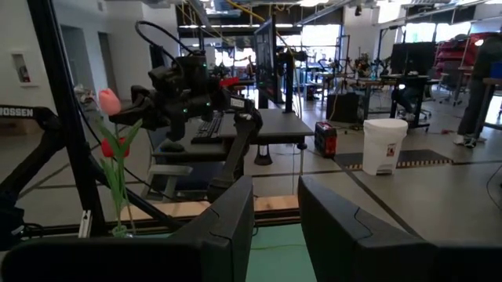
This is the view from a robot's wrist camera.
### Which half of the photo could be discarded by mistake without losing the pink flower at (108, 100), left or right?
right

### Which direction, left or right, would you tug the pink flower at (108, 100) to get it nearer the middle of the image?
right

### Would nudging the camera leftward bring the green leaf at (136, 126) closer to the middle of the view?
yes

